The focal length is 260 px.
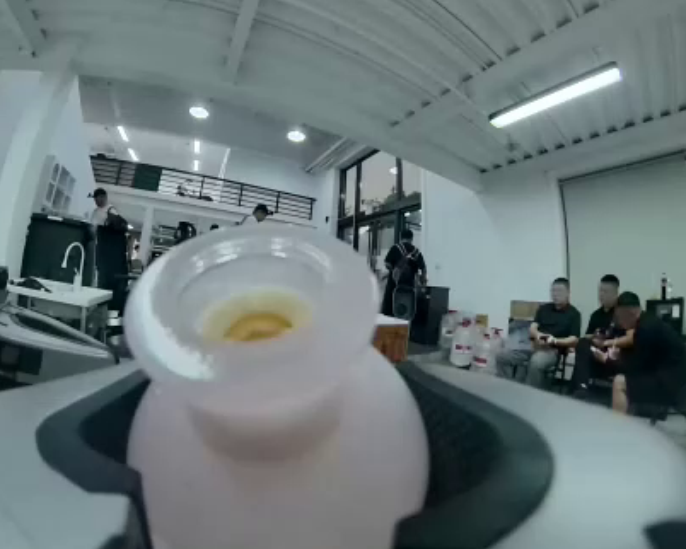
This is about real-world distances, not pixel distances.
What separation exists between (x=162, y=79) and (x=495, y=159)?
13.383 ft

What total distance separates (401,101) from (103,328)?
328.8 cm

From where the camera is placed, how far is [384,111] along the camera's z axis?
7.860ft

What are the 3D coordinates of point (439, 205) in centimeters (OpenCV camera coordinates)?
(173.9, -118.2, 444.9)

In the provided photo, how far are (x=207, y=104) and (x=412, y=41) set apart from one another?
6.015m

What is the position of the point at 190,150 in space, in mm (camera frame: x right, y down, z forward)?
(-4448, -3654, 6123)

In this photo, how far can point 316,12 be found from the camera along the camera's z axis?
3.530 feet

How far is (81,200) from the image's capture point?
2826 mm

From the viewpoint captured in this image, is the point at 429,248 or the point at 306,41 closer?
the point at 306,41

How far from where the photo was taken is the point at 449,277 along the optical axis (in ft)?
13.995

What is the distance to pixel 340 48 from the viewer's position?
1.550 m

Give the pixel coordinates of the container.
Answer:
[268,440]

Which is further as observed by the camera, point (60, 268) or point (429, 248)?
point (429, 248)

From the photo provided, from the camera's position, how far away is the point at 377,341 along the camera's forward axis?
2.270 m

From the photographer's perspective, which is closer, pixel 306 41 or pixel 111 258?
pixel 306 41

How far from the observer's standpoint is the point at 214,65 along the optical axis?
1537 millimetres

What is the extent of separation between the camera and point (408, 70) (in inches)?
70.50

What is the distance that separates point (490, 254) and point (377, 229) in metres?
3.052
